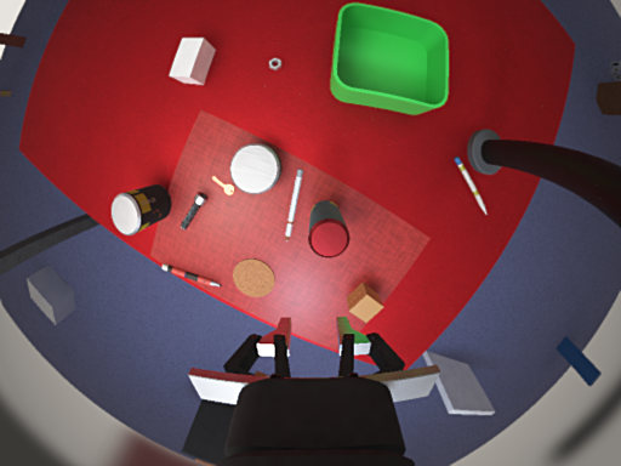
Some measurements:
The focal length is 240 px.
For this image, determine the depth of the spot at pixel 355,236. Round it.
about 17 in
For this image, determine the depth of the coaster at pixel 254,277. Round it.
about 18 in
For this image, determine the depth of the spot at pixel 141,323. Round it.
about 54 in
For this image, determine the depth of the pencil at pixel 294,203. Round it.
about 16 in
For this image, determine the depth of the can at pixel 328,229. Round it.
about 12 in
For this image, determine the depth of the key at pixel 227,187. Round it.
about 16 in
